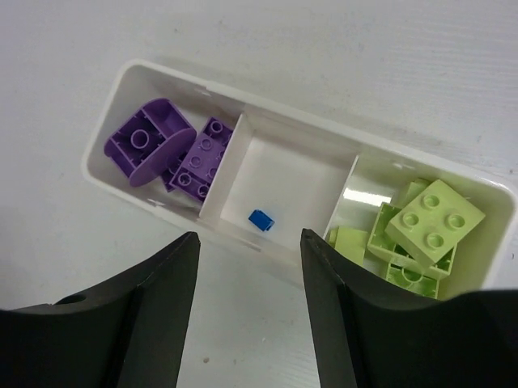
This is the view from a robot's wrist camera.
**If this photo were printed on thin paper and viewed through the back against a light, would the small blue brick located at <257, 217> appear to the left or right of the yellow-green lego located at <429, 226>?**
right

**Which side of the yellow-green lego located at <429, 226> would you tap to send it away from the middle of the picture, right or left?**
left

